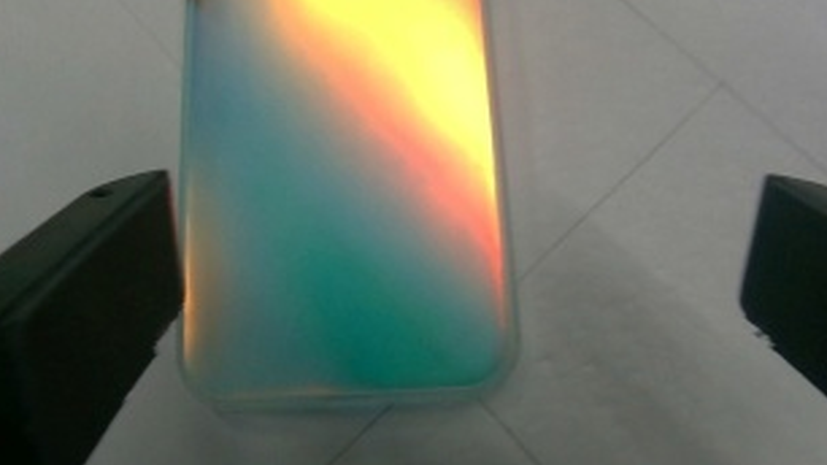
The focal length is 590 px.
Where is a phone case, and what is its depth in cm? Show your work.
Location: (347, 306)
Endpoints: (183, 125), (491, 120)
Apparent span = sqrt((491 - 183)^2 + (125 - 120)^2) = 308 px
True span: about 7.8 cm
Depth = focal length * true span / apparent span = 590 * 7.8 / 308 = 14.9 cm
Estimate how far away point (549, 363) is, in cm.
13.0
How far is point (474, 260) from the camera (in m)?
0.136
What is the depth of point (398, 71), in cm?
14.7
